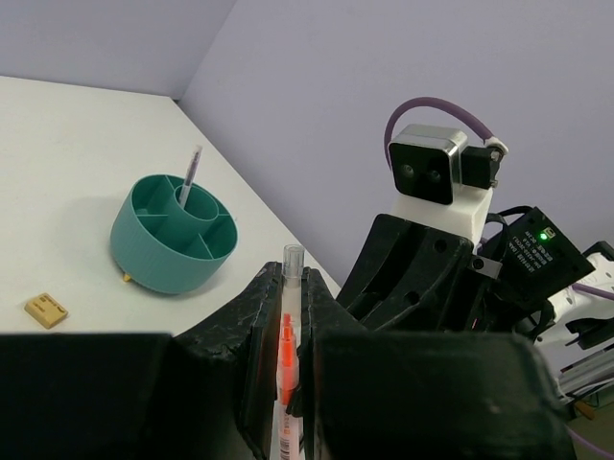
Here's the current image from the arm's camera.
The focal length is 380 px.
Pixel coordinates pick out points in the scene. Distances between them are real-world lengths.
As the crow flies, the point at (x=497, y=65) to the point at (x=240, y=380) is seventy-two centimetres.
As the crow flies, the point at (x=332, y=272) to the point at (x=224, y=343) is seventy-seven centimetres.
As the crow flies, the point at (x=452, y=23) to the point at (x=68, y=52) is sixty-five centimetres.
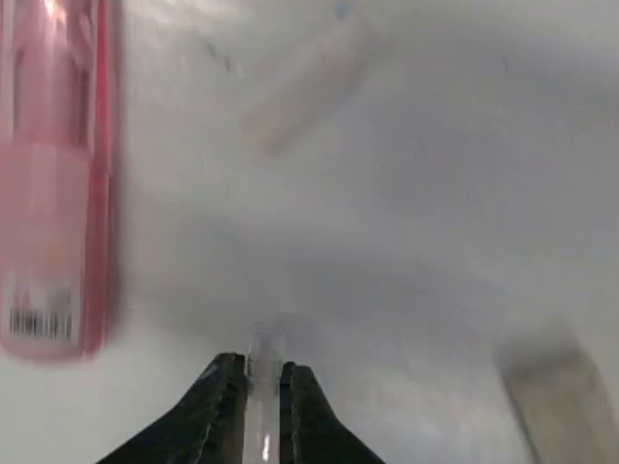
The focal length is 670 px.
As the crow flies, the point at (x=45, y=241) to the point at (x=256, y=381) is six centimetres.
As the crow flies, the point at (x=584, y=50) to the point at (x=183, y=439) is twelve centimetres.
As the crow flies, the point at (x=387, y=84) to the point at (x=225, y=423) is eight centimetres.
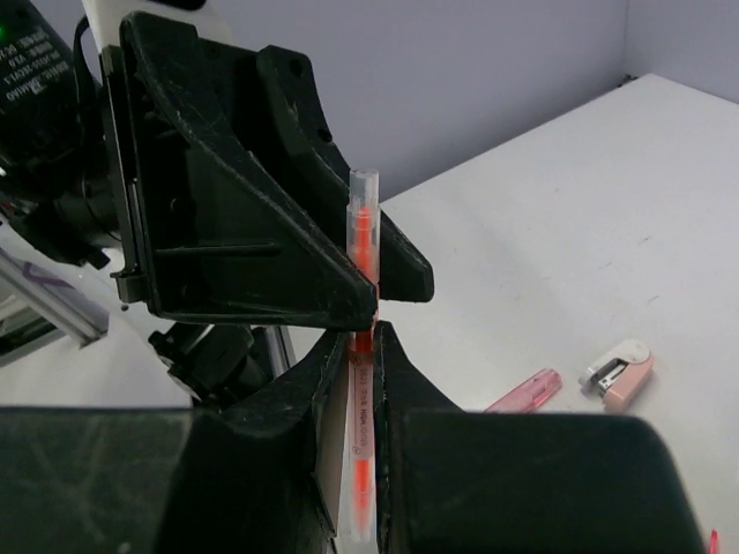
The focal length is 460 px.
As the crow flies, the point at (x=640, y=58) to the point at (x=315, y=97) is seventy-eight centimetres.
As the crow flies, the point at (x=564, y=37) to the point at (x=30, y=332) is one hundred four centimetres.
As the crow flies, the point at (x=152, y=54) to the point at (x=136, y=347) is sixty-three centimetres.
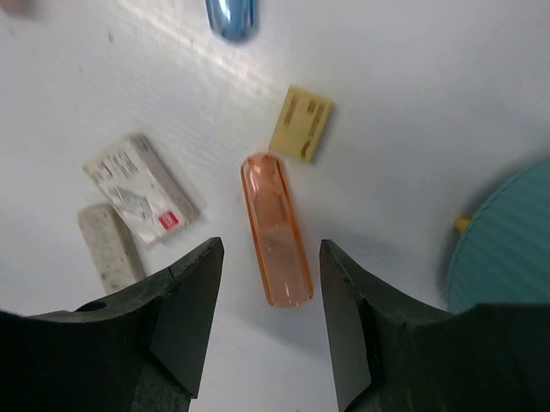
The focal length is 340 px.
As the crow flies, the point at (x=99, y=44) to the point at (x=388, y=23) is fourteen centimetres.
As the crow flies, the point at (x=314, y=18) to the point at (x=80, y=330) is sixteen centimetres.
As the crow flies, the point at (x=45, y=128) to the point at (x=445, y=63) is twenty-one centimetres.
